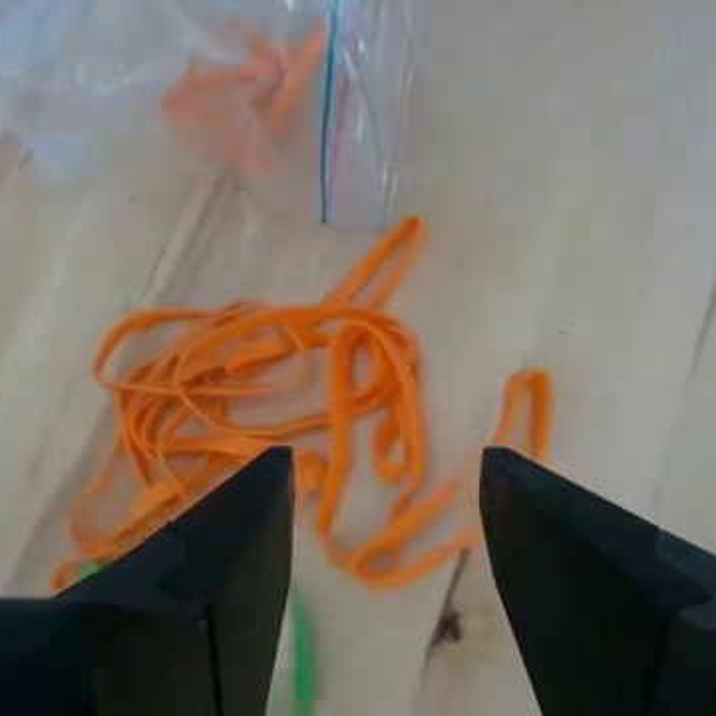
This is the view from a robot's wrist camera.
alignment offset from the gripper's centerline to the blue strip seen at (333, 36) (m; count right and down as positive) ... (-0.002, -0.090)
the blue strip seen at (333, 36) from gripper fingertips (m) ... 0.200
